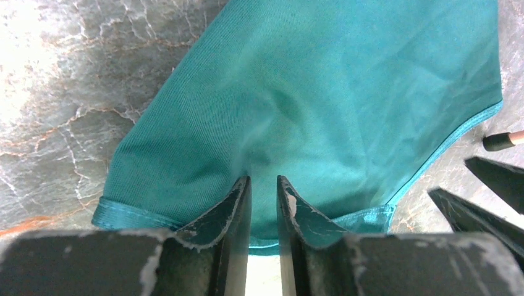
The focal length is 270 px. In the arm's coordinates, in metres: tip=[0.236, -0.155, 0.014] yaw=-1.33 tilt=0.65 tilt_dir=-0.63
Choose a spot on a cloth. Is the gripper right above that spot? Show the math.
Cloth: at (322, 92)
Going straight down, the gripper lands at: (258, 178)
Offset right in the image: about 0.041 m
Offset up in the image: about 0.045 m
Image right, in the arm's axes = (cos(yaw), sin(yaw)) = (cos(-1.33), sin(-1.33)) = (0.238, -0.971)
Image up, in the arm's axes = (-sin(yaw), cos(yaw)) = (0.971, 0.238)
Move = offset right * image right + offset up * image up = 0.041 * (0.238, -0.971) + 0.045 * (0.971, 0.238) = (0.053, -0.029) m
New position = tip + move = (0.236, -0.155) + (0.053, -0.029) = (0.289, -0.184) m
Length of the move = sqrt(0.053^2 + (-0.029)^2) = 0.060 m
Lined up (within 0.02 m)? 0.060 >= 0.02, so no
